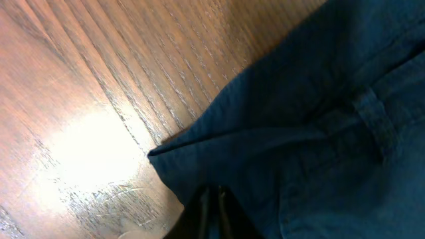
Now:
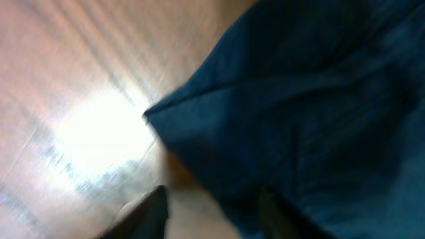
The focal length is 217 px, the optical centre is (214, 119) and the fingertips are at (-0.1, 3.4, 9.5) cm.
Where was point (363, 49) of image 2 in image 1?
[340, 108]
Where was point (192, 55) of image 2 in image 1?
[193, 104]
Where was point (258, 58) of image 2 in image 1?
[251, 111]
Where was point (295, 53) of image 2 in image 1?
[282, 108]
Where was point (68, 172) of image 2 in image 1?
[70, 203]
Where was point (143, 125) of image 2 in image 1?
[145, 161]
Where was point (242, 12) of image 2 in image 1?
[240, 70]
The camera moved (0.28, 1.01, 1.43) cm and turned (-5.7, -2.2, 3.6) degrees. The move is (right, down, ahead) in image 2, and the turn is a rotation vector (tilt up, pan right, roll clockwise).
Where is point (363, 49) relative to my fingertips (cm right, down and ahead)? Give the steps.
In image 1: (340, 108)
Lens distortion: small
With the camera's turn undone = (340, 108) rotated by (5.7, 2.2, -3.6) degrees = (351, 77)
Parallax in y = 77 - 49 = 28 px
Pixels from centre = 77 - 119 = -42 px
Depth = (focal length * move down - pixels from centre * move ahead) / parallax = (217 * 1.01 - (-42) * 1.43) / 28 = (219.17 - (-60.06)) / 28 = 279.23 / 28 = 10.0 cm
Right of the camera ≈ 7.0 cm
Down from the camera ≈ -3.3 cm
Offset = (right, down, depth) - fingertips = (7.0, -3.3, 10.0) - (-0.1, 3.4, 9.5) = (7.1, -6.7, 0.5) cm
If I closed now, would that point be between the fingertips? no
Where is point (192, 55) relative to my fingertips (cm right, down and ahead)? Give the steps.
In image 1: (193, 104)
Lens distortion: small
With the camera's turn undone = (193, 104) rotated by (5.7, 2.2, -3.6) degrees = (200, 83)
Parallax in y = 83 - 55 = 28 px
Pixels from centre = 83 - 119 = -36 px
Depth = (focal length * move down - pixels from centre * move ahead) / parallax = (217 * 1.01 - (-36) * 1.43) / 28 = (219.17 - (-51.48)) / 28 = 270.65 / 28 = 9.7 cm
Right of the camera = (x - centre x) * depth / focal length = (192 - 214) * 9.7 / 217 = -1.0 cm
Down from the camera = (y - centre y) * depth / focal length = (55 - 119) * 9.7 / 217 = -2.9 cm
Offset = (right, down, depth) - fingertips = (-1.0, -2.9, 9.7) - (-0.1, 3.4, 9.5) = (-0.9, -6.3, 0.2) cm
If I closed now, would that point be between the fingertips? no
